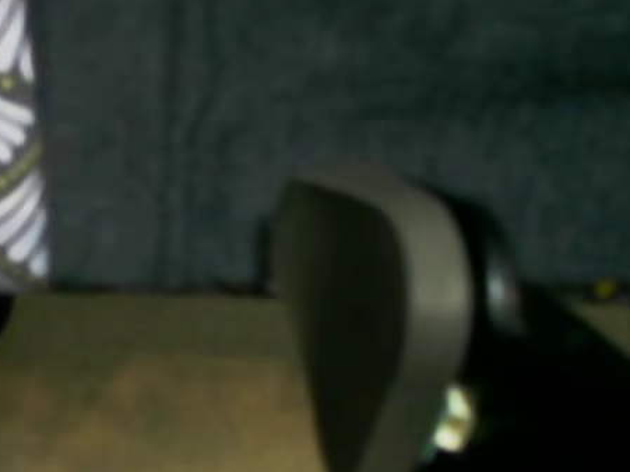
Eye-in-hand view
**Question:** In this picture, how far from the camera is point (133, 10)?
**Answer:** 0.122 m

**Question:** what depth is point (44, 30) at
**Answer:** 0.120 m

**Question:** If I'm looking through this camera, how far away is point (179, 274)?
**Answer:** 0.141 m

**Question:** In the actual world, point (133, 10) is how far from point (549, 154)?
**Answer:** 0.075 m

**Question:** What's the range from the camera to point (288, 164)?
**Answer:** 0.137 m

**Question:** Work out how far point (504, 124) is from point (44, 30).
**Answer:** 0.079 m

